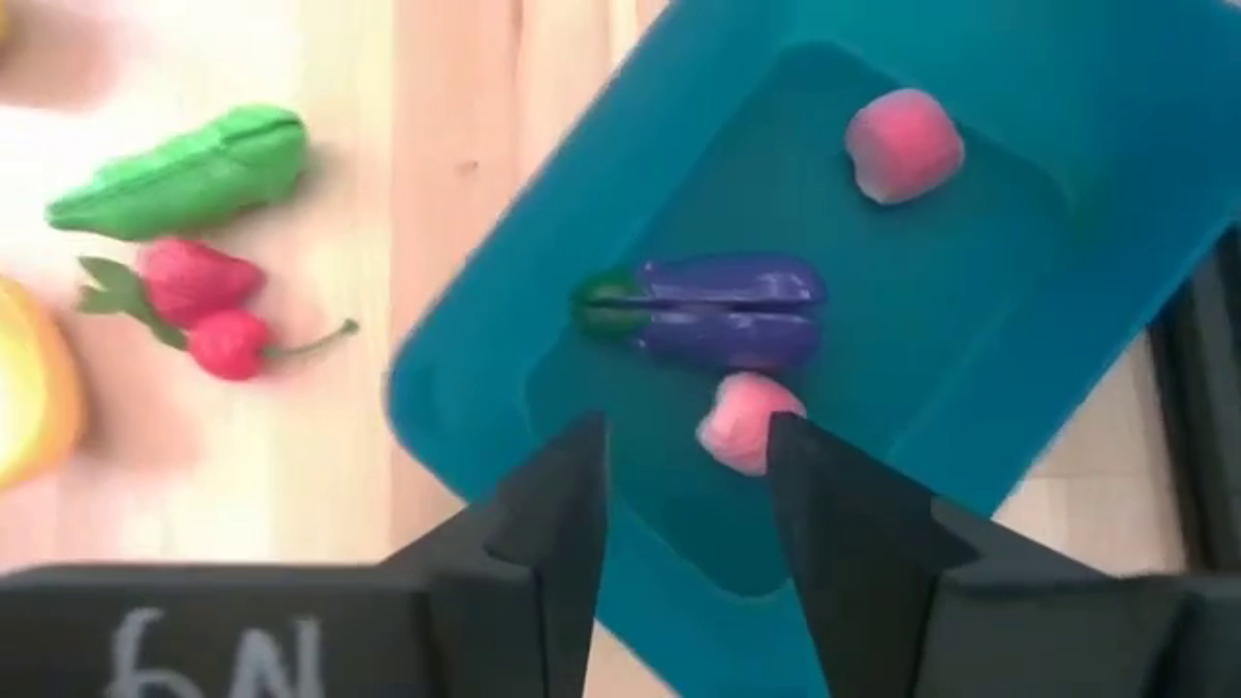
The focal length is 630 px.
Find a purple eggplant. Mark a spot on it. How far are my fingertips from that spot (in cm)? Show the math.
Where the fingertips would meet: pixel (681, 455), depth ≈ 10.9 cm
Purple eggplant: pixel (722, 309), depth ≈ 18.0 cm
Forward = object depth - fingertip depth = 18.0 - 10.9 = 7.1 cm
Right of the fingertips ≈ 1.9 cm
Down from the fingertips ≈ -3.0 cm
Straight-line distance = sqrt(forward^2 + right^2 + down^2) = sqrt(7.1^2 + 1.9^2 + (-3.0)^2) = 7.9 cm
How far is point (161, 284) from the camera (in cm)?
21.6
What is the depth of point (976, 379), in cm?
18.7
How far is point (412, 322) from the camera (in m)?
0.228
